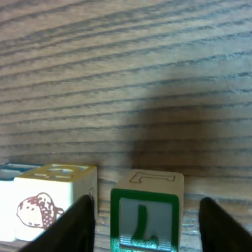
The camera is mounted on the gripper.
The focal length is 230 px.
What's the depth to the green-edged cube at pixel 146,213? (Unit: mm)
93
